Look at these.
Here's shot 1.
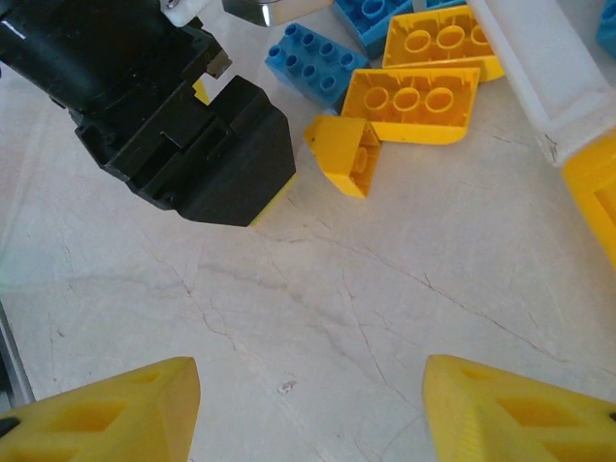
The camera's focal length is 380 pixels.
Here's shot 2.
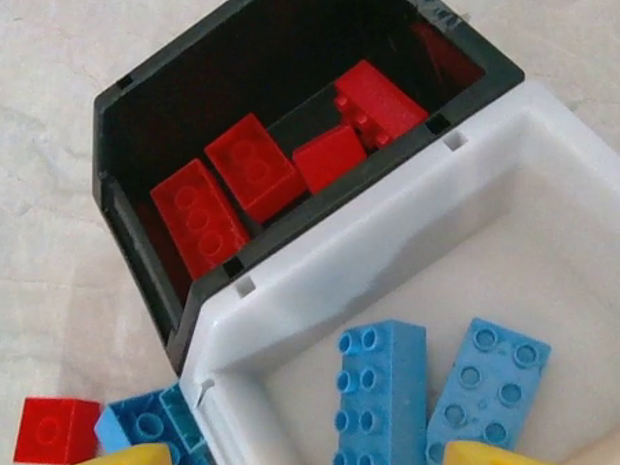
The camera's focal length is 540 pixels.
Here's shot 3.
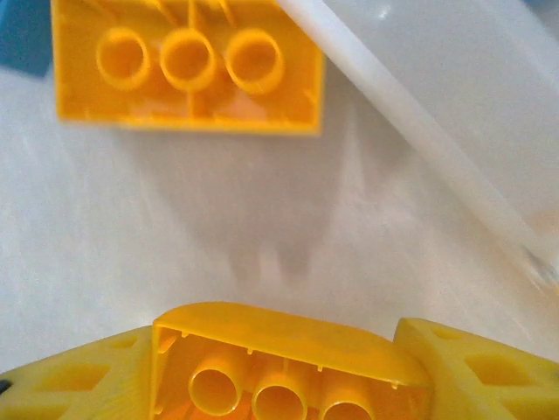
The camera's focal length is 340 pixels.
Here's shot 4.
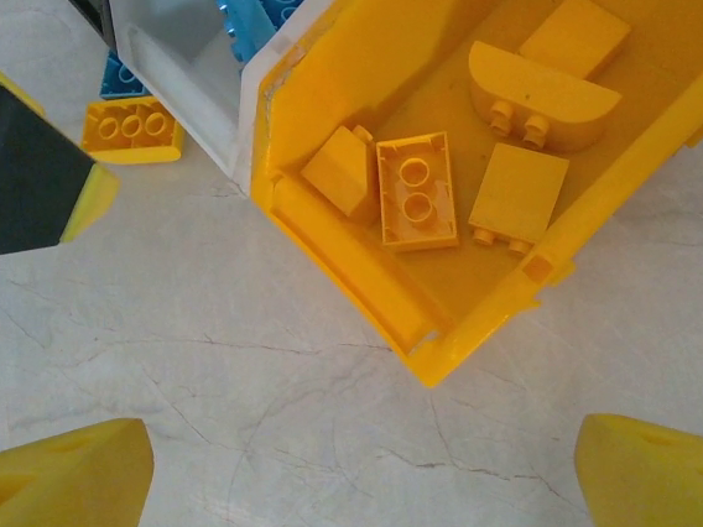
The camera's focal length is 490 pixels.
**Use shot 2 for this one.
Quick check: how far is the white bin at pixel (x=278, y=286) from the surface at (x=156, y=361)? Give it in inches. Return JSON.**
{"value_in": 4.8}

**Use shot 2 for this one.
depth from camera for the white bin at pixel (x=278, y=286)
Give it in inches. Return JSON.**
{"value_in": 7.5}

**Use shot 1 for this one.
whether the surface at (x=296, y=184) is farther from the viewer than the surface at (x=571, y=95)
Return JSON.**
{"value": true}

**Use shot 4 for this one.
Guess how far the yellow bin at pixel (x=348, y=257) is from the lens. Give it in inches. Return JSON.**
{"value_in": 7.9}

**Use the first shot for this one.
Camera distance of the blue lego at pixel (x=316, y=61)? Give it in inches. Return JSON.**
{"value_in": 8.7}

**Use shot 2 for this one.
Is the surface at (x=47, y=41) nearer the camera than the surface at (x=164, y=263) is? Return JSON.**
{"value": false}

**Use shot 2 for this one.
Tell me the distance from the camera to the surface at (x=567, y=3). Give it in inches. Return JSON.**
{"value_in": 11.5}

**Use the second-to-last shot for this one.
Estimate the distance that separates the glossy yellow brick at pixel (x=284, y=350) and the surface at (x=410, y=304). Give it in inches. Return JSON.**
{"value_in": 1.9}

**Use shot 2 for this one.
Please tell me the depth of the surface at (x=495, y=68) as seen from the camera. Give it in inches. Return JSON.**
{"value_in": 7.8}

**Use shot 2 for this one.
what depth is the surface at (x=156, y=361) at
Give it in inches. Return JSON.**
{"value_in": 10.9}

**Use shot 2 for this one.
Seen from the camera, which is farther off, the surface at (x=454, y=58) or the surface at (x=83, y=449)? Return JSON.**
{"value": "surface at (x=83, y=449)"}

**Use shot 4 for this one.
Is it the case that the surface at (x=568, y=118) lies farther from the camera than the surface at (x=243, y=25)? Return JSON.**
{"value": false}

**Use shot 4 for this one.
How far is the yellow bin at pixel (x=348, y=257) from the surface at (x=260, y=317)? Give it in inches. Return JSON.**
{"value_in": 3.0}

